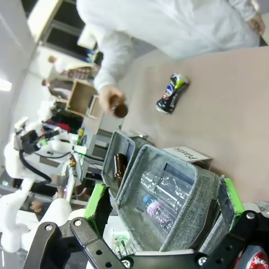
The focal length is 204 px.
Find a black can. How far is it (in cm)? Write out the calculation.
Pixel: (171, 93)
Endpoints: (162, 112), (182, 75)
Size in pixels = sqrt((182 - 162)**2 + (112 - 75)**2) = 42 px
Physical size ~ 13.9 cm
Depth = focal length * physical size / size in pixels = 204 * 13.9 / 42 = 67.5 cm
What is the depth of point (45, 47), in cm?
460.4
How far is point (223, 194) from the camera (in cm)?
12.7
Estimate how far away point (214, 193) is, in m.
0.387
